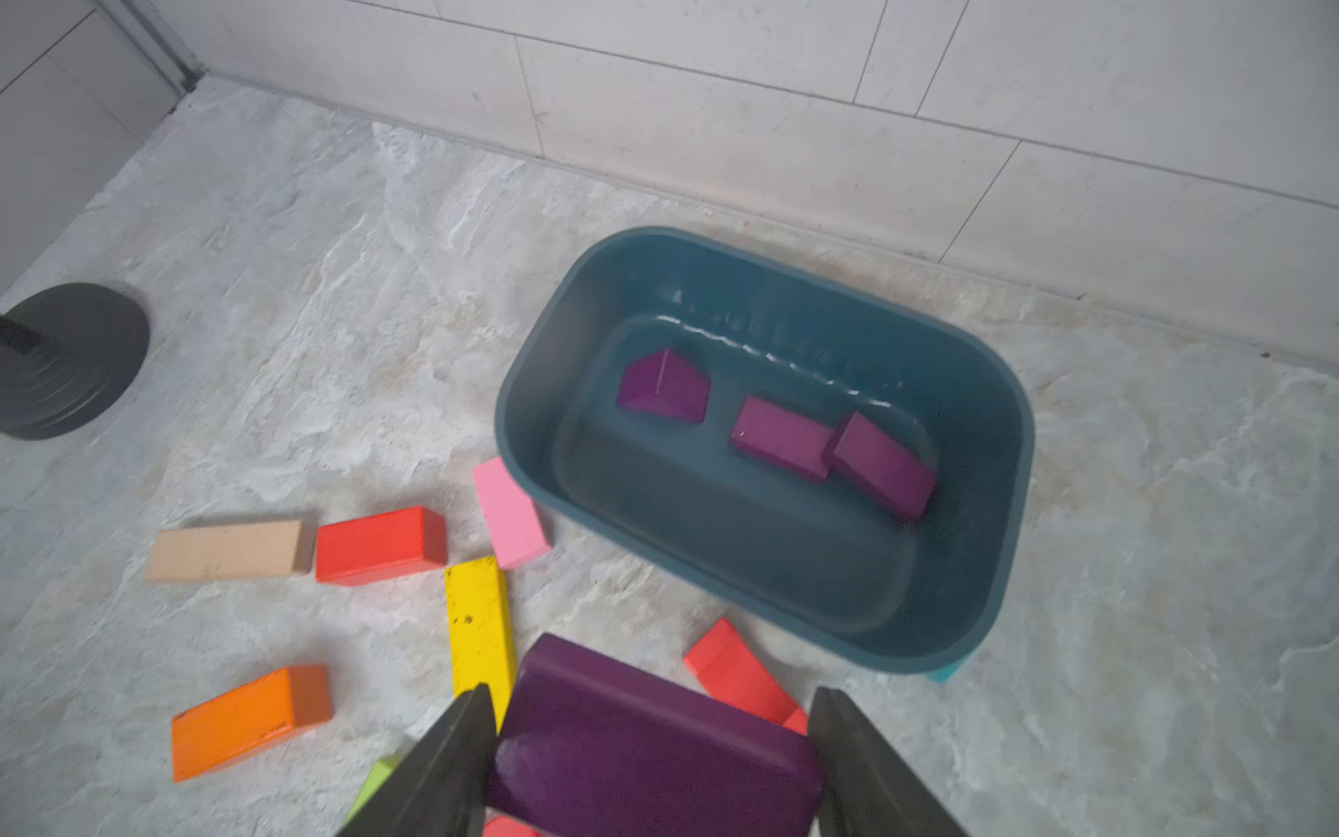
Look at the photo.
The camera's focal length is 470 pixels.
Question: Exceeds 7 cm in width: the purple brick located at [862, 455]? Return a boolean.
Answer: false

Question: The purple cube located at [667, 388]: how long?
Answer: about 5.6 cm

